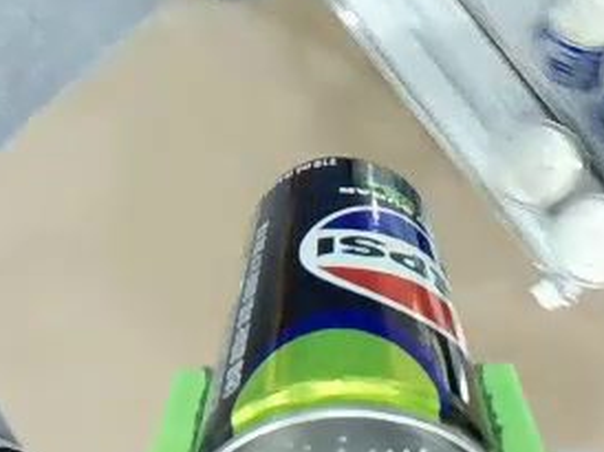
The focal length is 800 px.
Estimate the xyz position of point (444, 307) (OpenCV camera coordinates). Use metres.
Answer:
(0.025, 0.015, 0.140)

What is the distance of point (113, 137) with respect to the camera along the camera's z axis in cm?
64.3

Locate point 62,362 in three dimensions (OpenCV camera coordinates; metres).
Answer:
(-0.206, 0.119, 0.659)

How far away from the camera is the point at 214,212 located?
0.618 m

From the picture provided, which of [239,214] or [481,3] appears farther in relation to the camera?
[239,214]

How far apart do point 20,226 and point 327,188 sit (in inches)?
21.93

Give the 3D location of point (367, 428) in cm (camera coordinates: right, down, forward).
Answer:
(0.9, 2.7, 10.5)

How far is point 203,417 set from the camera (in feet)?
0.398

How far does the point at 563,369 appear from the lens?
0.546 m

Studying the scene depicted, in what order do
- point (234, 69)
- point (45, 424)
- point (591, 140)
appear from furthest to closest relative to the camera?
1. point (45, 424)
2. point (234, 69)
3. point (591, 140)

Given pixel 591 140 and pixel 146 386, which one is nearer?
pixel 591 140

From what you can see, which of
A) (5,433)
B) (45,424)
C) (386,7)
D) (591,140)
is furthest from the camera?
(5,433)

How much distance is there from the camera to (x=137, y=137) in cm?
63.6

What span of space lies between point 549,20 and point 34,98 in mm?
1488

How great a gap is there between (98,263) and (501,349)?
0.330 metres

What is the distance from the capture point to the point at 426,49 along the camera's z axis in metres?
0.564

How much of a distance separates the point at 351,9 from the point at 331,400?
0.512 m

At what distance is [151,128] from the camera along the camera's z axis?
63.3cm

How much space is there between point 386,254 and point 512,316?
1.433ft

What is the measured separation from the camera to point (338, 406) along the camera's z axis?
4.12 inches

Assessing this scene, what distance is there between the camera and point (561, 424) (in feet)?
1.795

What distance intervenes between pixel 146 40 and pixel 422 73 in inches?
9.05

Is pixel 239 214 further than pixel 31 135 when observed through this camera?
No
